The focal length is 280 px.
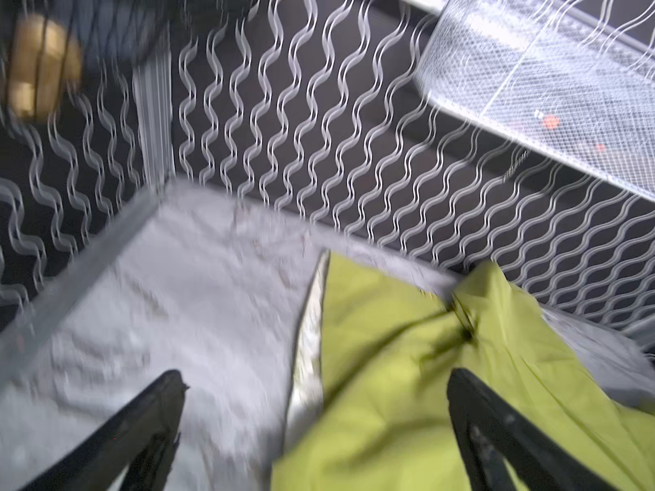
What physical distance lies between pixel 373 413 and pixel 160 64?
567mm

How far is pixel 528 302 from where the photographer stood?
0.536 meters

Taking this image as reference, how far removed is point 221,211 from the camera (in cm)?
51.4

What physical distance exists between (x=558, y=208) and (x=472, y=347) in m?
0.325

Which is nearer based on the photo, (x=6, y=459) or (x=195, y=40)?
(x=6, y=459)

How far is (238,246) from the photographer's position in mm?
475

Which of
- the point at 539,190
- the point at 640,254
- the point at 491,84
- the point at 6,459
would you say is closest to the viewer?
the point at 6,459

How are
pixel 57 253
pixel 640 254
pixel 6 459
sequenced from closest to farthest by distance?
pixel 6 459 < pixel 57 253 < pixel 640 254

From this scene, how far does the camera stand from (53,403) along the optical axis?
0.271 m

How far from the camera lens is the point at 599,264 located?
2.016 feet

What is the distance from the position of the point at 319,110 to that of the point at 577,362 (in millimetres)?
576

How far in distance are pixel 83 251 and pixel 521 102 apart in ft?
2.054

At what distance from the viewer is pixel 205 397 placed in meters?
0.320

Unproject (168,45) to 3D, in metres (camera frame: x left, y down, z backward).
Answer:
(0.251, -0.295, -0.409)

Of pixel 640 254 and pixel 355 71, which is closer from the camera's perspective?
pixel 355 71

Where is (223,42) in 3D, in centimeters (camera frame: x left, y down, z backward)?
(16.2, -29.6, -40.7)

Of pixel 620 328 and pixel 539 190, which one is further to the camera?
pixel 620 328

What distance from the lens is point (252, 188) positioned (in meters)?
0.568

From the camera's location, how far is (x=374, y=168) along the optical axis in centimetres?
52.5

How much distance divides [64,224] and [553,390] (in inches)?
28.96

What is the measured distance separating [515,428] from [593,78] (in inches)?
17.34

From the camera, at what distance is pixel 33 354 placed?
29.1cm

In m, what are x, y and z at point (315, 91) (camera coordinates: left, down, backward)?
(0.021, -0.242, -0.447)
